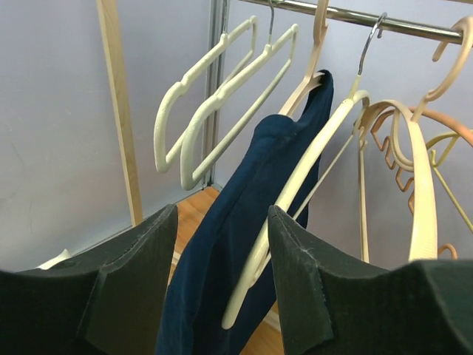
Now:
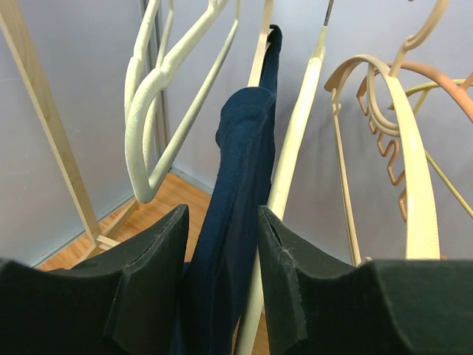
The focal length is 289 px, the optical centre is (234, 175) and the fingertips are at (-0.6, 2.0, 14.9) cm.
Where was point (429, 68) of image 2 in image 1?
[451, 119]
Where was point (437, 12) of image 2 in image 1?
[453, 73]
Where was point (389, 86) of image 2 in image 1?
[410, 129]
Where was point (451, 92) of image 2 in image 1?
[470, 140]
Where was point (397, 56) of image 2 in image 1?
[419, 105]
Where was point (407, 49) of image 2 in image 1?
[428, 100]
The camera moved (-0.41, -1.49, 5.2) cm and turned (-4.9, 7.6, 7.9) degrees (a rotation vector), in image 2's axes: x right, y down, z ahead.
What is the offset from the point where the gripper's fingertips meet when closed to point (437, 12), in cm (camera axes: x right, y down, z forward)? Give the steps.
Same point in image 1: (453, 73)
Lens distortion: small
Without the rotation = (453, 73) rotated by (4.9, -7.6, -7.9) degrees = (388, 29)
Shift in x = 388 − 437 = -49 px
Pixels from centre = 388 − 234 = 154 px
Depth = (focal length × move right − pixels from centre × move ahead) / shift = (289 × (-0.41) − 154 × 5.2) / (-49) = (-118.49 − 800.8) / (-49) = -919.29 / (-49) = 18.8 cm
Right of the camera ≈ 13.4 cm
Down from the camera ≈ -10.8 cm
Offset = (right, down, depth) − fingertips = (13.4, -10.8, 18.8) − (-0.6, 2.0, 14.9) = (14.0, -12.8, 3.9) cm
Would closing now pinch that exact spot? no
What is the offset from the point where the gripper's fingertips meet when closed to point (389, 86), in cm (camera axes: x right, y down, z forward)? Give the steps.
Same point in image 1: (410, 129)
Lens distortion: small
Without the rotation = (410, 129) rotated by (4.9, -7.6, -7.9) degrees = (355, 87)
Shift in x = 355 − 389 = -34 px
Pixels from centre = 355 − 234 = 121 px
Depth = (focal length × move right − pixels from centre × move ahead) / shift = (289 × (-0.41) − 121 × 5.2) / (-34) = (-118.49 − 629.2) / (-34) = -747.69 / (-34) = 22.0 cm
Right of the camera ≈ 12.0 cm
Down from the camera ≈ -6.9 cm
Offset = (right, down, depth) − fingertips = (12.0, -6.9, 22.0) − (-0.6, 2.0, 14.9) = (12.6, -8.9, 7.1) cm
Would closing now pinch that exact spot? no
